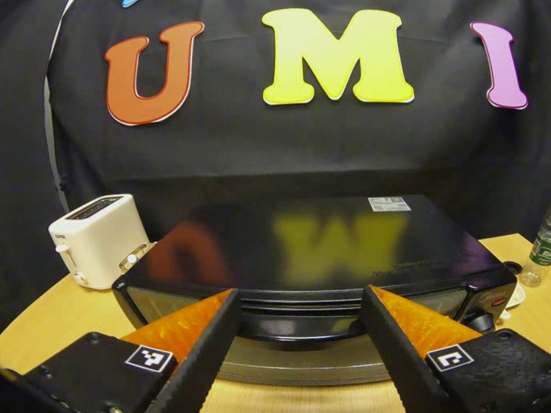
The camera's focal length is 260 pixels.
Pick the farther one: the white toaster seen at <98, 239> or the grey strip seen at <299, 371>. Given the white toaster seen at <98, 239> and the grey strip seen at <299, 371>, the farther one from the lens is the white toaster.
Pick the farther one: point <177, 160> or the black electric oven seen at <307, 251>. Given point <177, 160> and the black electric oven seen at <307, 251>, the farther one from the lens is point <177, 160>.
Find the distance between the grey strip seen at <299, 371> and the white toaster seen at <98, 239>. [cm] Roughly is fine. Taking depth into account, the grey strip seen at <299, 371> and the white toaster seen at <98, 239> are 41 cm apart.
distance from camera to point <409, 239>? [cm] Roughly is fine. The camera is separated from point <409, 239> by 20 cm.
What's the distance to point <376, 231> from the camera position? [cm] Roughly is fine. Point <376, 231> lies at roughly 22 cm from the camera.
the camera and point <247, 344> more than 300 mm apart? No.
